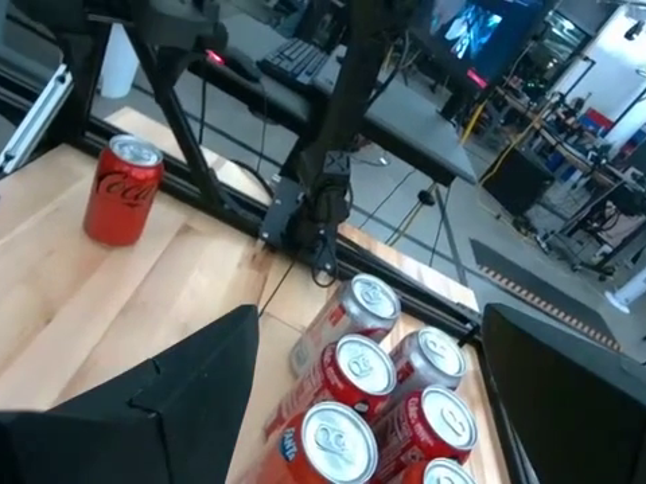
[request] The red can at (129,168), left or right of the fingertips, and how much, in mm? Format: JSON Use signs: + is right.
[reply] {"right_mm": -225}
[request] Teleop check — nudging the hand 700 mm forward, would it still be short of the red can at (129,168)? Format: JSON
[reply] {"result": false}
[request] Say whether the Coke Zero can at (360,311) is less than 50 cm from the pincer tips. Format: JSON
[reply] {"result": true}
